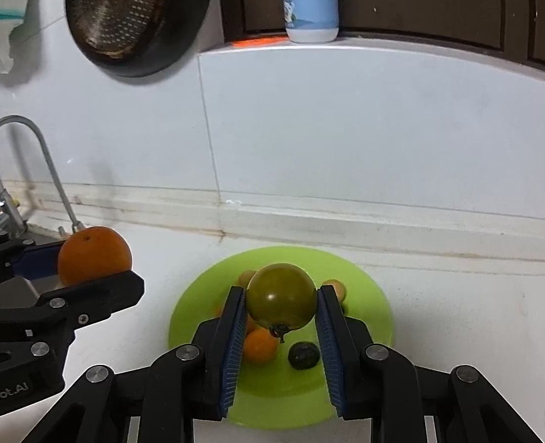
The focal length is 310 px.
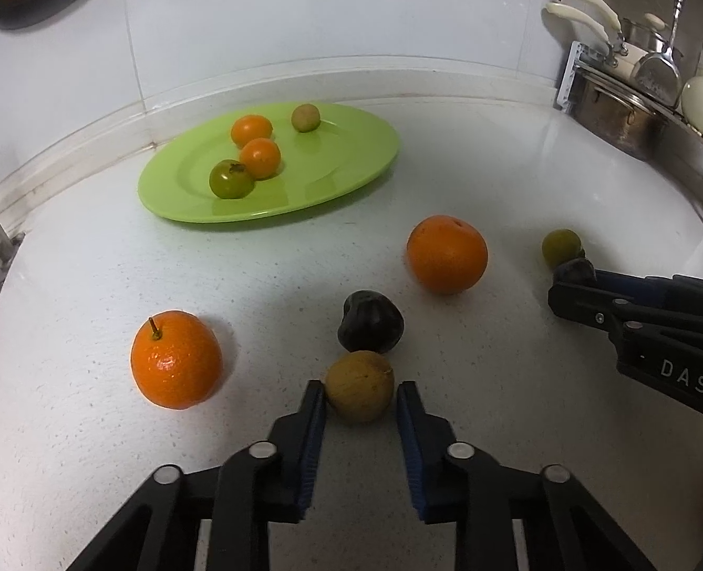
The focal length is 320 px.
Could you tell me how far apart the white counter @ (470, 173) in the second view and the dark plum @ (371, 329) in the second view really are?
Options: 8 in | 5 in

8 in

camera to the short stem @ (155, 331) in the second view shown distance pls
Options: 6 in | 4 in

4 in

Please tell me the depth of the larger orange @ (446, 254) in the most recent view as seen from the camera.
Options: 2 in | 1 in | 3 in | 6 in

6 in

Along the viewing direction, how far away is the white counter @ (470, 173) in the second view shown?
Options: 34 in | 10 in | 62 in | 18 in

10 in

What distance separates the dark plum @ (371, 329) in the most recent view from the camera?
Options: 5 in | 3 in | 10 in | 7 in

5 in

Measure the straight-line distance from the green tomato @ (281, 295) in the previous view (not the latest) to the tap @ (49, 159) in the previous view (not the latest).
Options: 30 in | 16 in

16 in

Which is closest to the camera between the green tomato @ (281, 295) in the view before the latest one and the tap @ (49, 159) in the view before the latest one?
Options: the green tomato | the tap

the green tomato

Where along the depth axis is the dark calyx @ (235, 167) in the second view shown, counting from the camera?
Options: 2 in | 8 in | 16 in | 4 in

8 in

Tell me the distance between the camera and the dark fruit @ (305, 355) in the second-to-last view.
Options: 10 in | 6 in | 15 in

10 in

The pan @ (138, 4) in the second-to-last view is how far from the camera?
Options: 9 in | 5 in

9 in

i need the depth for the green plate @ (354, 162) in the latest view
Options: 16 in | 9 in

9 in

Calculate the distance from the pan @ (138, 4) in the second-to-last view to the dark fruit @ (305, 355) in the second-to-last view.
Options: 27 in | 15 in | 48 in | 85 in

15 in

